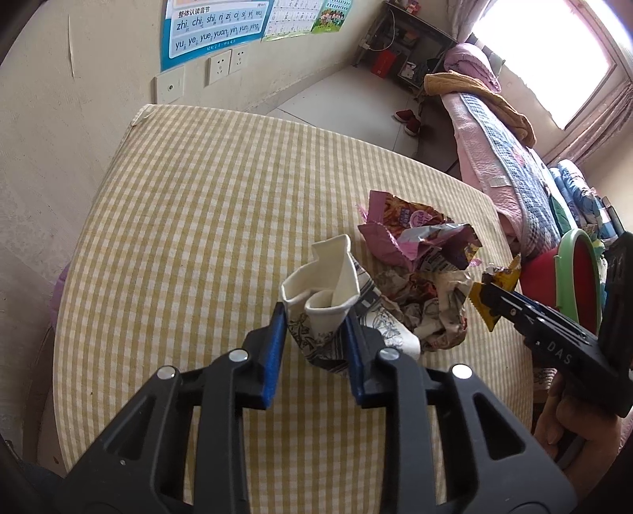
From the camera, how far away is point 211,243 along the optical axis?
6.57 inches

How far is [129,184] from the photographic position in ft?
0.528

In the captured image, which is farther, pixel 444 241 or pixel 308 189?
pixel 308 189

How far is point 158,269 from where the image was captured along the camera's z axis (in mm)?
144

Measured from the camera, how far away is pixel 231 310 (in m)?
0.151

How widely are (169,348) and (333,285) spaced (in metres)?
0.111

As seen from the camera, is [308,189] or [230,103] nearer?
[308,189]

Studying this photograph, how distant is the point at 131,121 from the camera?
0.189m

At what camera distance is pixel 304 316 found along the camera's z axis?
10.8 cm

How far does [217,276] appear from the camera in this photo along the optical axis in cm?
15.8

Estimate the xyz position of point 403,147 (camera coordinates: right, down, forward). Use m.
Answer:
(0.490, -0.556, 1.203)

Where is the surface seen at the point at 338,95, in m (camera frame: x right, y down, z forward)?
(0.146, -0.937, 1.278)

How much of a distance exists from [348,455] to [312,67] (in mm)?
1497

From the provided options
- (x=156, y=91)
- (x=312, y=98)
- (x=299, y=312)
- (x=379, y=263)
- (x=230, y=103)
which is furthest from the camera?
(x=312, y=98)

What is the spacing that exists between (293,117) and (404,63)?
1.571 m

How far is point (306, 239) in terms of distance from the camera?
195mm
